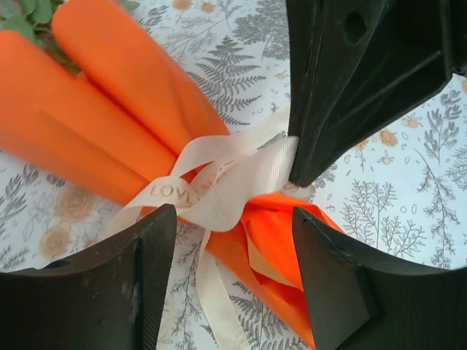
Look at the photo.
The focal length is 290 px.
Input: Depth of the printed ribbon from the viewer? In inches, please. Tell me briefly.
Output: 5.5 inches from the camera.
